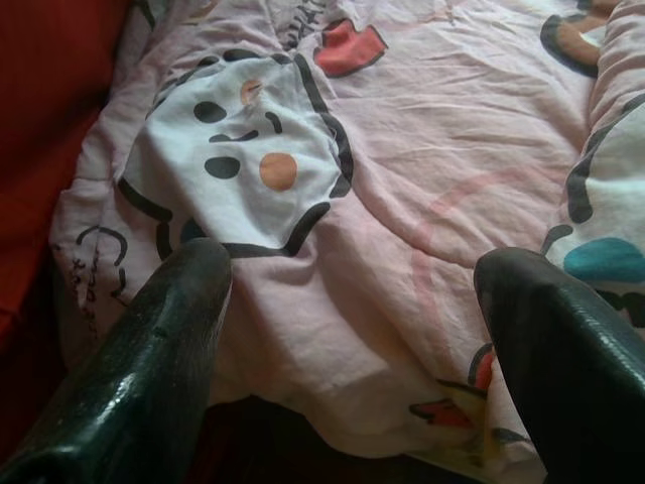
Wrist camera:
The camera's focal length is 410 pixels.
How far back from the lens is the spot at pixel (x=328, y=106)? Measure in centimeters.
31.2 centimeters
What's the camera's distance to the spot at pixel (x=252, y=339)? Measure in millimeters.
251 millimeters
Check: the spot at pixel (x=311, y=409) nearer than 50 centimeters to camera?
yes
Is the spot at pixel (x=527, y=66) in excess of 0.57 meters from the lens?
no
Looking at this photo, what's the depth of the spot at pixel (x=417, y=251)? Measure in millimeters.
240 millimeters
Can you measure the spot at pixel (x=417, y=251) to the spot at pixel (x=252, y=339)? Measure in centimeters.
11.4 centimeters
